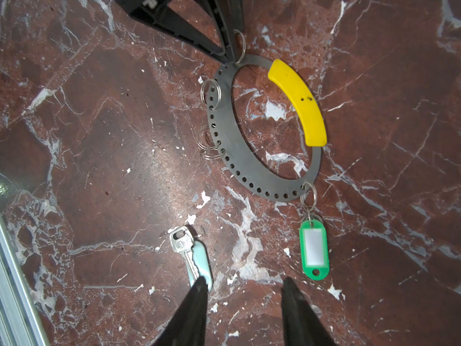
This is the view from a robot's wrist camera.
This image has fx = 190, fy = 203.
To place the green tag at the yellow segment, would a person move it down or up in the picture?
up
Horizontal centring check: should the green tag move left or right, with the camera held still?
left
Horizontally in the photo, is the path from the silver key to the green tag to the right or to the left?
right
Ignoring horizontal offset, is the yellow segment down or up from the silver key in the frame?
up
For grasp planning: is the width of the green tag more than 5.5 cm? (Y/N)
N
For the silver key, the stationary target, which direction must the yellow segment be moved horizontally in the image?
left
